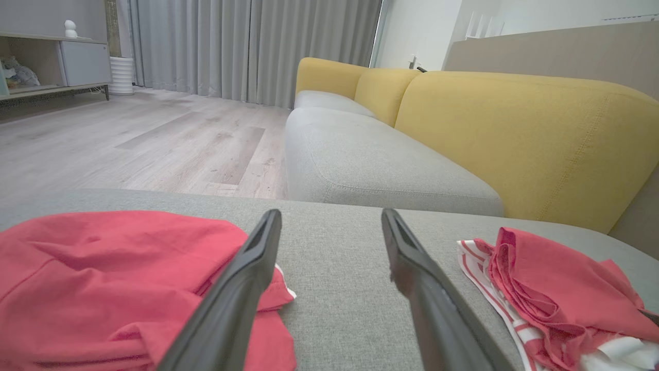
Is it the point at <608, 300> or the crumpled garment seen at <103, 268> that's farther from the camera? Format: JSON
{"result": "point at <608, 300>"}

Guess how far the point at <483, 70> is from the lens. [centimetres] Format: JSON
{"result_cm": 133.1}

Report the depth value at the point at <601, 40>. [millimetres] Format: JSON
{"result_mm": 776}

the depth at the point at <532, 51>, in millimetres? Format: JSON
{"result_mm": 1047}

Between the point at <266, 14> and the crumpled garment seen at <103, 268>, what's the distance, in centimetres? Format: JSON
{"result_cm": 366.3}

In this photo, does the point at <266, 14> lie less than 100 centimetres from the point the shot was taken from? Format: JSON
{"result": false}

